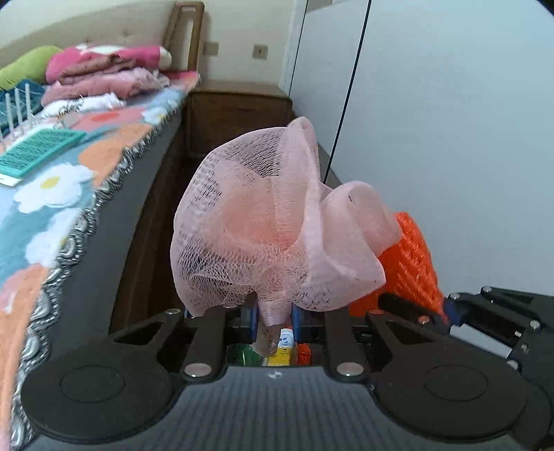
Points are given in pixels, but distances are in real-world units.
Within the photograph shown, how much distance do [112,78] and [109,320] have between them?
736 mm

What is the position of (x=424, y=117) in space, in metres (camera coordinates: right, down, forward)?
(0.281, -0.216, 0.392)

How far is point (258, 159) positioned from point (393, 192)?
18.34 inches

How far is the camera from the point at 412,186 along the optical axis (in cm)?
44.5

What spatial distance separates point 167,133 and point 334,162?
1.875 feet

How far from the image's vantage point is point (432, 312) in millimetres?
125

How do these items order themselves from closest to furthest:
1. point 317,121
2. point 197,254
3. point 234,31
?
point 197,254 → point 317,121 → point 234,31

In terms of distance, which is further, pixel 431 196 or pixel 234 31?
pixel 234 31

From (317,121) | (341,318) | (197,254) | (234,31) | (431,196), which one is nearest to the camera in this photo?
(341,318)

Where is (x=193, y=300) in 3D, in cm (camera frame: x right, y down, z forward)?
(-3.8, 3.1, 11.4)

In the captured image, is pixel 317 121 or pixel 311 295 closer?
pixel 311 295

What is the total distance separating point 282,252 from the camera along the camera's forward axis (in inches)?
4.28

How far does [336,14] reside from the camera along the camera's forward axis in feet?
2.21

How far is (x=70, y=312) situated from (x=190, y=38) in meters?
1.41

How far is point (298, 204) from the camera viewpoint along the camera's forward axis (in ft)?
0.36

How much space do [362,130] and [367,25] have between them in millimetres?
321

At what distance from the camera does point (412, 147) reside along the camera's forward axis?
435 mm

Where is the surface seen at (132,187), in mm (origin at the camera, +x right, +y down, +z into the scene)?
(-303, -96, 489)

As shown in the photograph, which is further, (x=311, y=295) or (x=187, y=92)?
(x=187, y=92)

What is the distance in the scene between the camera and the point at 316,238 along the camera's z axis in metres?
0.10

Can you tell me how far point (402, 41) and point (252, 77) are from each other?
1.13 meters

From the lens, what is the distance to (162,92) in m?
0.84

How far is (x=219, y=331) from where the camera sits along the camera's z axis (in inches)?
3.18
